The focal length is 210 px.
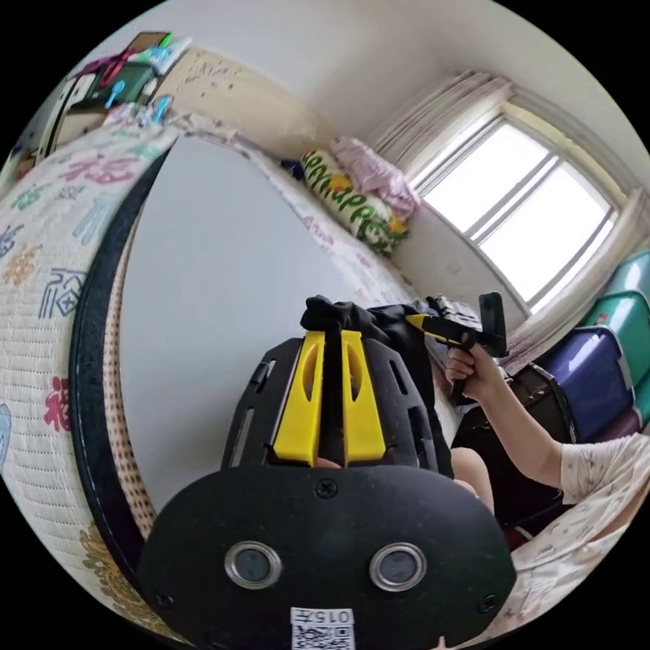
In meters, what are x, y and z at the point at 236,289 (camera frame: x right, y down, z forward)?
(-0.146, -0.059, 0.319)

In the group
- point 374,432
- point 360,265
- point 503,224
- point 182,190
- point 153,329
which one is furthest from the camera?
point 503,224

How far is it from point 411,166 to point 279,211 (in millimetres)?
1843

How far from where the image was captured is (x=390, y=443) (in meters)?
0.061

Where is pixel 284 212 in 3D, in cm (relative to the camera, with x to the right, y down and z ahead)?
(-16.4, -44.3, 73.7)

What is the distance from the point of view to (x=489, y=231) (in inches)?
58.32

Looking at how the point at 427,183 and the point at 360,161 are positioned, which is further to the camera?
the point at 427,183

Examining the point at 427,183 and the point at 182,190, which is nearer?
the point at 182,190

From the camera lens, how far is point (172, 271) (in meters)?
0.252

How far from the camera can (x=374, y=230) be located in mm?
1512

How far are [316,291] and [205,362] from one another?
324 millimetres

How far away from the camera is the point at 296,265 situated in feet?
1.658

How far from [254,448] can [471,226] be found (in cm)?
237.1

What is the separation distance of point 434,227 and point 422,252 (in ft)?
0.898

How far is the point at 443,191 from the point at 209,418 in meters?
2.689

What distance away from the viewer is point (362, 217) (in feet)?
4.474

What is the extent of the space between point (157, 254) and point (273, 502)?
0.357m

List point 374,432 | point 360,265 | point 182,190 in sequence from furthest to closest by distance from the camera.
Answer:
point 360,265 → point 182,190 → point 374,432

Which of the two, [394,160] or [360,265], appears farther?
[394,160]

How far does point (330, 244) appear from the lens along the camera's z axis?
0.862 meters

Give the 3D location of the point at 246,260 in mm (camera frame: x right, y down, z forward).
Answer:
(-157, -128, 382)

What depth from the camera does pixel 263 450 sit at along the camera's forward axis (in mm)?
60

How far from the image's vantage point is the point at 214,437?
171mm
